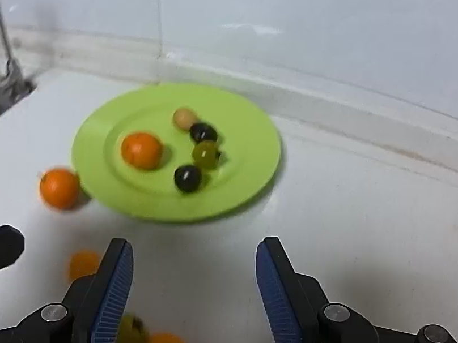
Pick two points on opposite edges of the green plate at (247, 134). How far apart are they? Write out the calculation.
Physical size ≈ 21.4 cm
Edge pixels: (72, 152), (280, 152)
Size in pixels = 280 − 72 = 208 px
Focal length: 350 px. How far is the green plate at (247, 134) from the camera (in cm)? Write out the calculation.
Depth = focal length × physical size ÷ size in pixels = 350 × 21.4 ÷ 208 = 36.0 cm
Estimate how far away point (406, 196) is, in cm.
32.3
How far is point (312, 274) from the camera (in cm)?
26.3
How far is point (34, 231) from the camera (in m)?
0.294
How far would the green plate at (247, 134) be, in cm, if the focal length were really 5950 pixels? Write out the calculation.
Depth = focal length × physical size ÷ size in pixels = 5950 × 21.4 ÷ 208 = 612.2 cm
